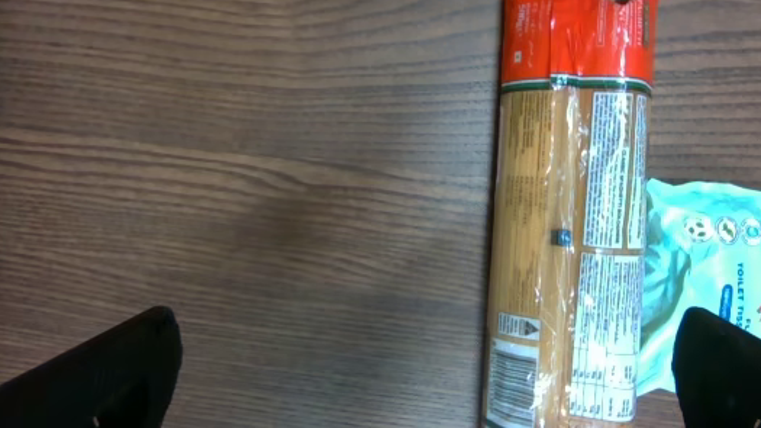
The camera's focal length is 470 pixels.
- Does the teal packet seen at column 709, row 248 appear on the right-hand side relative to the gripper? Write 1 for yes and 0 for no.
= 1
- Along the gripper's pointing direction, would the teal packet seen at column 709, row 248 lie beyond a 24 cm advance? Write 1 for yes and 0 for no.
= 0
